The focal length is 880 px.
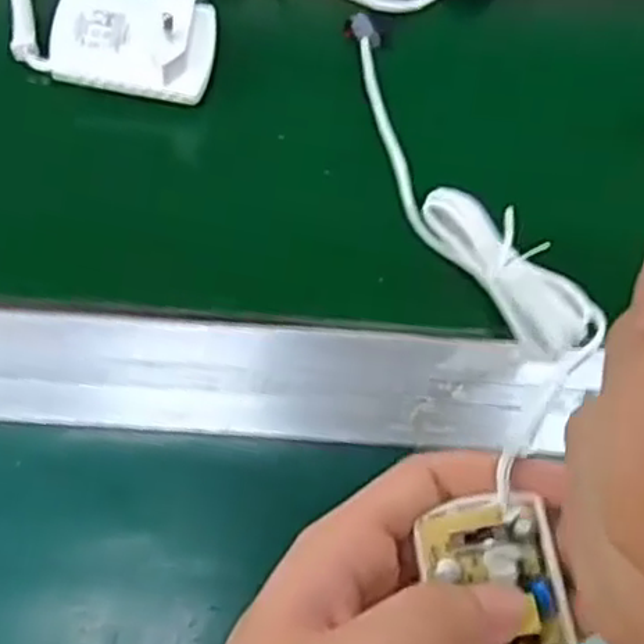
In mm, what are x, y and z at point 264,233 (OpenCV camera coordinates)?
(-27, -41, 404)

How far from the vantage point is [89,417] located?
309 mm

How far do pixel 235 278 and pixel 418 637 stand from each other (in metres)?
0.225

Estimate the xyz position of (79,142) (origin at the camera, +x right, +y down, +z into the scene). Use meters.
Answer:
(-0.104, -0.077, 0.370)

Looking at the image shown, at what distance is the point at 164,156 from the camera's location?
38.3 centimetres

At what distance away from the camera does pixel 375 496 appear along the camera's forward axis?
0.262m

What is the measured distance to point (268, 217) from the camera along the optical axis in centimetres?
40.2

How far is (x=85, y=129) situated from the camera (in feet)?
1.211

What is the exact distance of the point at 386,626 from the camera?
0.218 m

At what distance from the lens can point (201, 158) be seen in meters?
0.388

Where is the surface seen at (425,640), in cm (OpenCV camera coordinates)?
(2.5, 7.9, 21.9)

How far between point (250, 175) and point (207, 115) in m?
0.032

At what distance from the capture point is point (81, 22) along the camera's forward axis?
33.2cm

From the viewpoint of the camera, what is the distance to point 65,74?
1.093 ft
